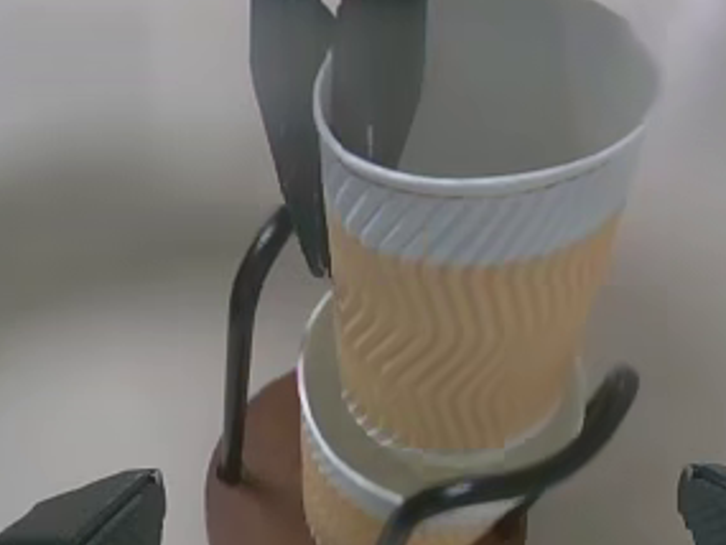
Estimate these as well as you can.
Prompt: Depth to the paper cup at pixel [475, 207], please. [centimetres] Answer in JSON.
Response: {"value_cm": 17.5}

